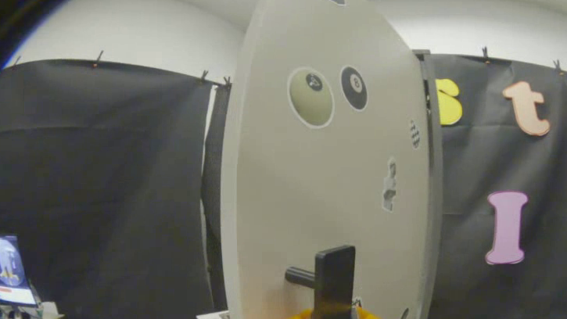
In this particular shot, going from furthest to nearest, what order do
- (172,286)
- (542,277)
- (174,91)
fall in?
(174,91) → (172,286) → (542,277)

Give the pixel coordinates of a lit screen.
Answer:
[1,267]

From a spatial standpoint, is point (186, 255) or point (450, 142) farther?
point (186, 255)

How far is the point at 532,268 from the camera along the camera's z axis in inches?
21.11

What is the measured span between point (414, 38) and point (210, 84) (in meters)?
1.16

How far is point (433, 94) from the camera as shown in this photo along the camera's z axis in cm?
40.1

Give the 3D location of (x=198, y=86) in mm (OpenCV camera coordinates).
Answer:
(-518, -522, 1432)

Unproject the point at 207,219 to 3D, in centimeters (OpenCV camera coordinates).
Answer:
(-39.6, 32.7, 124.0)

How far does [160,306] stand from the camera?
3.219 ft

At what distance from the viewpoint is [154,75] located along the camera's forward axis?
1.22m

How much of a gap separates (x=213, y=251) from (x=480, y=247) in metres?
1.22

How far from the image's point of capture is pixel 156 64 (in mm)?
1308

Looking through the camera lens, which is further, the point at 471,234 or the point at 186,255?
the point at 186,255

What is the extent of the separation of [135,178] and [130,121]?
0.33 meters

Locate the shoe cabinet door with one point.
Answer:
[324,184]

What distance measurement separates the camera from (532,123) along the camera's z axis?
25.74 inches

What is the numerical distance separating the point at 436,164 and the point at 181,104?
132.0 cm

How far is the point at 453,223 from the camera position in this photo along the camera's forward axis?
2.527 ft

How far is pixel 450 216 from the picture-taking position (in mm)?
782

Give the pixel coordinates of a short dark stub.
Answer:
[299, 276]
